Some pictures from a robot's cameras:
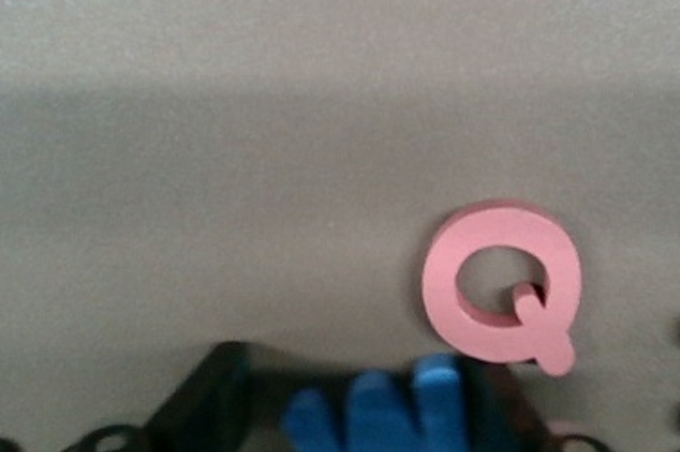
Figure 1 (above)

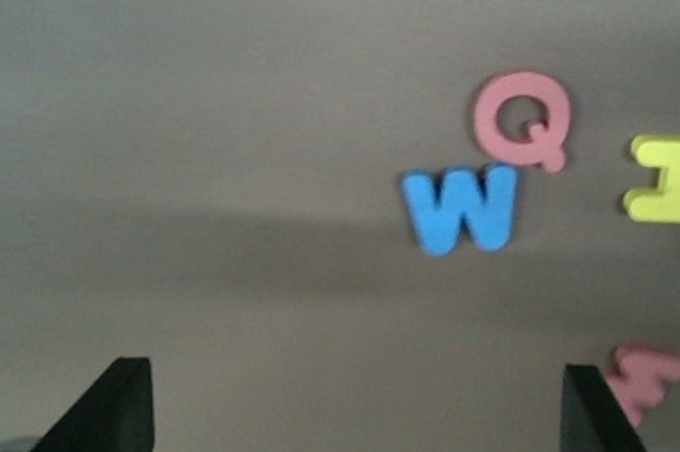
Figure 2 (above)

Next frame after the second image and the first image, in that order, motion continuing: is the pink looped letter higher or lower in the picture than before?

lower

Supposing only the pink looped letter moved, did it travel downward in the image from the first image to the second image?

no

